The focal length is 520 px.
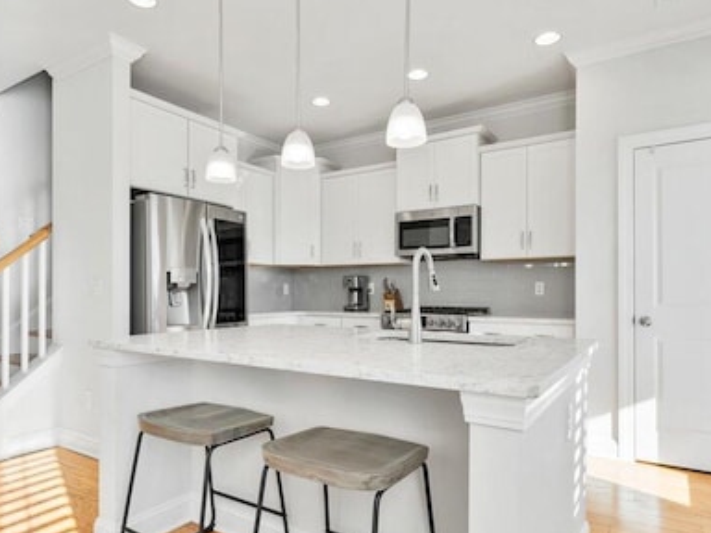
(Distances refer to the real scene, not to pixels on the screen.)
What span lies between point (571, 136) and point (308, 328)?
101 inches

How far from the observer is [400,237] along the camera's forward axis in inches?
180

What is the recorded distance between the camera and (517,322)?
3.90m

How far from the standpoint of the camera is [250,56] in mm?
3504

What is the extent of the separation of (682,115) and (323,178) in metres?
3.04

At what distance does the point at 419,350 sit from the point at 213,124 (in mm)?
2949

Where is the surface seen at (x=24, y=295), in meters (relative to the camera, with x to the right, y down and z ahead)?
(-2.19, 0.19, 3.37)

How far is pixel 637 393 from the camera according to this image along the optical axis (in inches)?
125

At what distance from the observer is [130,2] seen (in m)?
2.87

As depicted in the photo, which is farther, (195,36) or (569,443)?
(195,36)

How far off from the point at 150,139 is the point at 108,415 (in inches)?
83.6

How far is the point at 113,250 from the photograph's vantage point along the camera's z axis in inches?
127

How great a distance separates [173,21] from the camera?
306 cm

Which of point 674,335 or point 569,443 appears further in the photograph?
point 674,335

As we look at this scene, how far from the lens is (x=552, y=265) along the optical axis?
4.20m

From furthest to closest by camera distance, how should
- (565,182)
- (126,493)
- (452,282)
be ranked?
(452,282)
(565,182)
(126,493)

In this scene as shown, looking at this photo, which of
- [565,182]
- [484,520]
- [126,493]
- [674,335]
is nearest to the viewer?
[484,520]

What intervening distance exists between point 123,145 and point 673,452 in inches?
153

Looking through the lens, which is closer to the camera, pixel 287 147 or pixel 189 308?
pixel 287 147

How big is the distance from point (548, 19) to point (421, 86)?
1122 mm

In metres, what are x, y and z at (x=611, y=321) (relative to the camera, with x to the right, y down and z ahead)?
(1.62, 0.35, 3.29)

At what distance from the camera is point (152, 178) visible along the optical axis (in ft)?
11.5

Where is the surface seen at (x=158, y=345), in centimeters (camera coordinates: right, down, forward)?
(-72, 29, 186)
